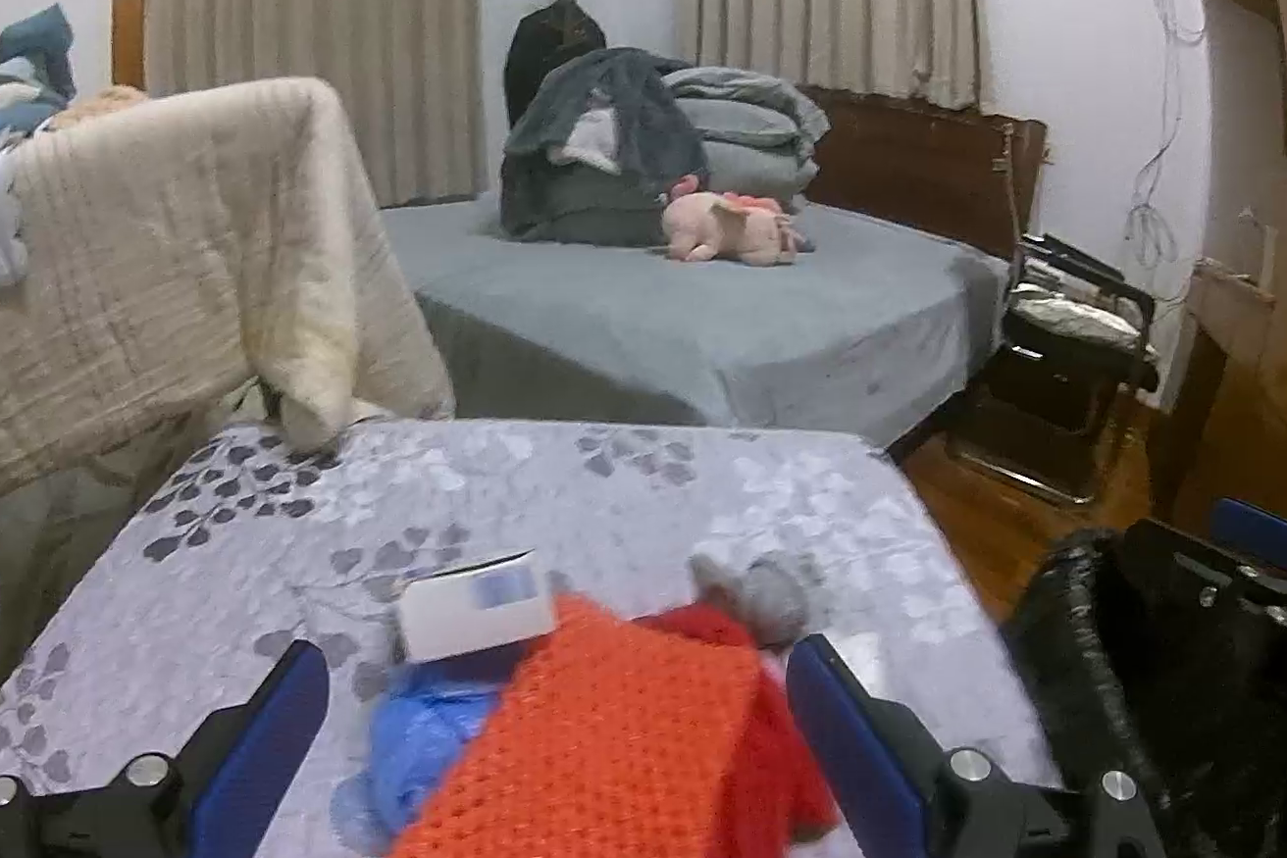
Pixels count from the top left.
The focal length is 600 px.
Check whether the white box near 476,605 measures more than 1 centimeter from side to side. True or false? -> true
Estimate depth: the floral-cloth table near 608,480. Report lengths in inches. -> 16.1 inches
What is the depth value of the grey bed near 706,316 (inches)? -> 33.0 inches
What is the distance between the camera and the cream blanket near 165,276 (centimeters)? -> 38.6 centimeters
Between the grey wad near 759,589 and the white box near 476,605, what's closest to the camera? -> the white box
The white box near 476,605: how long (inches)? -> 2.2 inches
